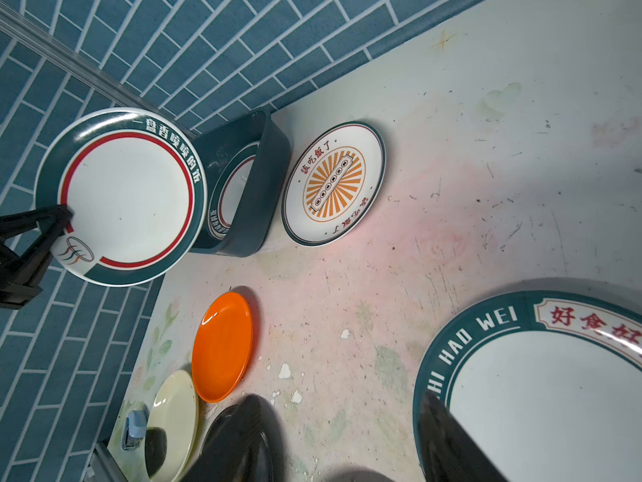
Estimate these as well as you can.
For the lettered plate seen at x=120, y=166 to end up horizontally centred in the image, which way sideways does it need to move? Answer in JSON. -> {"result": "right"}
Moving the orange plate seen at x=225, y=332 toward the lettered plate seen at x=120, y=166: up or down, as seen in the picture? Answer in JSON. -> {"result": "up"}
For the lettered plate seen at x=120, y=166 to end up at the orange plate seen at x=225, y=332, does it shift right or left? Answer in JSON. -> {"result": "right"}
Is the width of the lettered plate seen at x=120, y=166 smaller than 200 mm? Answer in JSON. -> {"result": true}
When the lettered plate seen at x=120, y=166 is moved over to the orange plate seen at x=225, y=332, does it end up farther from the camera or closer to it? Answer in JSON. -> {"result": "farther"}
